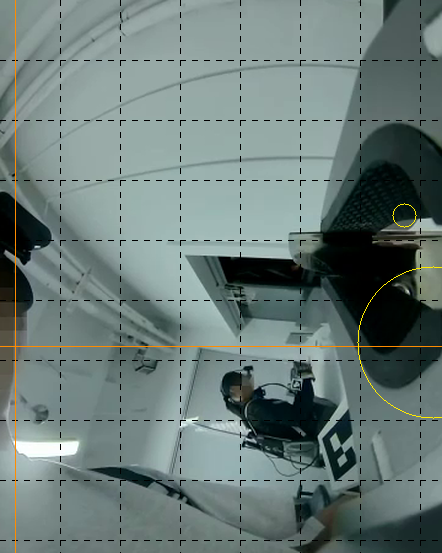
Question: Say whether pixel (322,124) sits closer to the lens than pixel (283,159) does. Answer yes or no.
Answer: Yes

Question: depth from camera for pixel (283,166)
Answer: 522 mm

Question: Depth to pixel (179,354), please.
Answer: 2346 mm

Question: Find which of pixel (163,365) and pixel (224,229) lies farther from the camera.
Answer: Pixel (163,365)

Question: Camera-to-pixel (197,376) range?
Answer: 2256 mm

